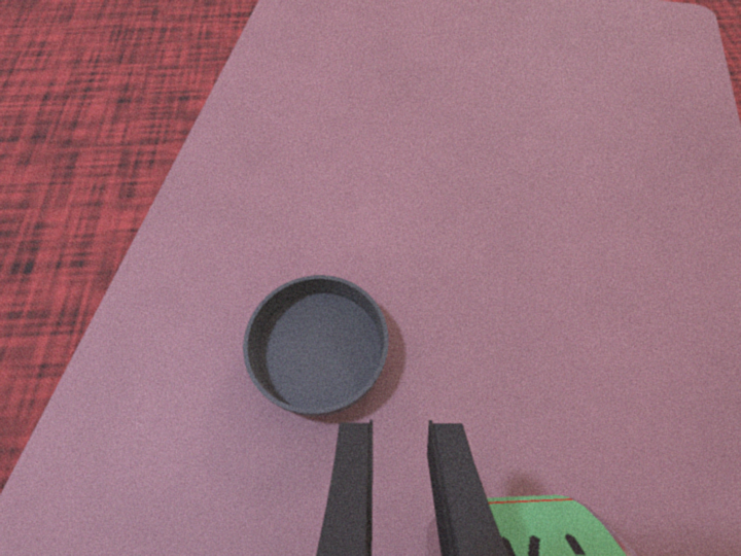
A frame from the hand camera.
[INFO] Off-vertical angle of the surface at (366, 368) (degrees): 90
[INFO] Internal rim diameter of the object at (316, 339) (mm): 47
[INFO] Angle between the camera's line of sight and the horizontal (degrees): 63
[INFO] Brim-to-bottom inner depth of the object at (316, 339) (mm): 11
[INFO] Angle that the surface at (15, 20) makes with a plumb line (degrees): 90
